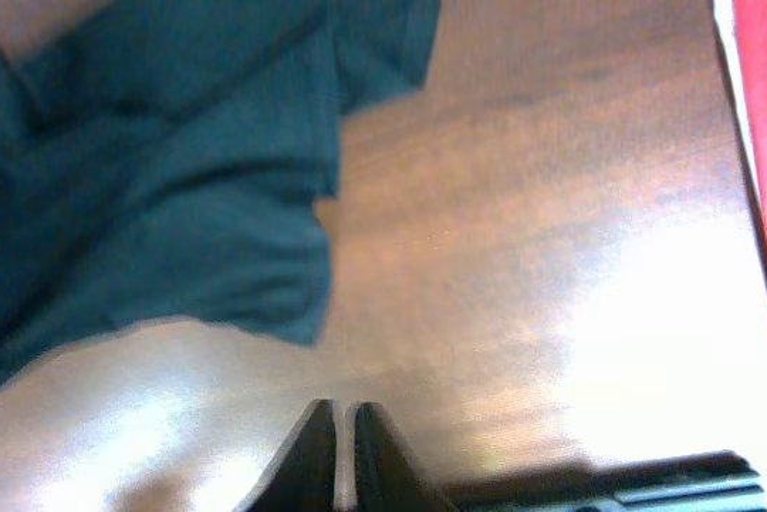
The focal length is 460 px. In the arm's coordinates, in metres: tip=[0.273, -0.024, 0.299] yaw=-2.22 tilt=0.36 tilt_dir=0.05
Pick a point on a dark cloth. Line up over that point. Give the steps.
Dark cloth: at (115, 165)
Going straight down, the gripper lands at: (432, 242)
Gap right in the picture ≈ -0.313 m
Gap up in the picture ≈ 0.065 m
Picture right, in the arm's axes = (cos(yaw), sin(yaw)) = (cos(-2.22), sin(-2.22)) = (-0.605, -0.797)
Picture up, in the arm's axes = (-sin(yaw), cos(yaw)) = (0.797, -0.605)
Move = gap right × picture right + gap up × picture up = -0.313 × (-0.605, -0.797) + 0.065 × (0.797, -0.605) = (0.241, 0.210) m
Goal = tip + move = (0.273, -0.024) + (0.241, 0.210) = (0.514, 0.186) m
Length of the move = √(0.241² + 0.210²) = 0.320 m
Already lined up (within 0.02 m)? 0.320 ≥ 0.02, so no
